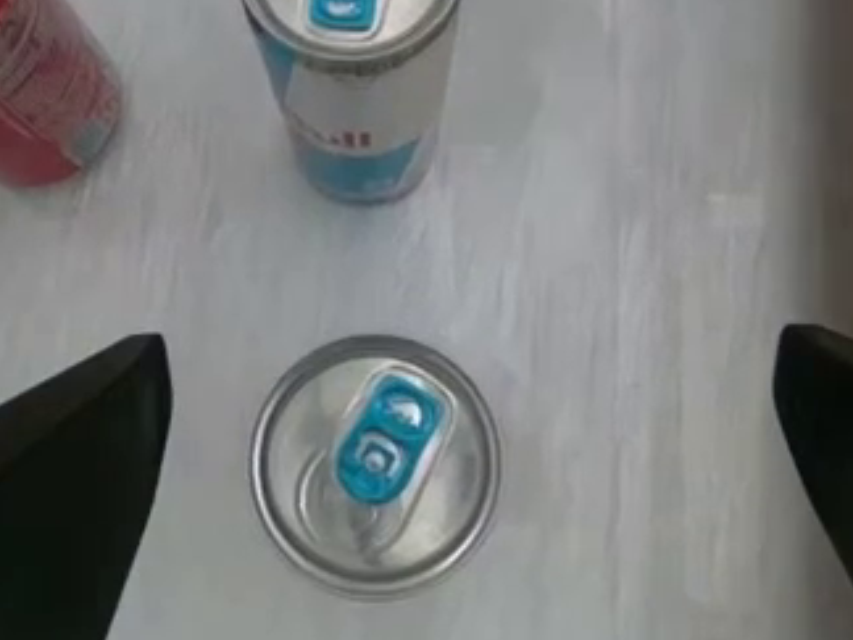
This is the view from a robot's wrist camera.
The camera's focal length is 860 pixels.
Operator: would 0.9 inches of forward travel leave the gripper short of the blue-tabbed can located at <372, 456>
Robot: yes
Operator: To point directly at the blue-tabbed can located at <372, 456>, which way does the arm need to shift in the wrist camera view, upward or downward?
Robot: down
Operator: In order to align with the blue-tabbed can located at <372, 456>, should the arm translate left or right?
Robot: left
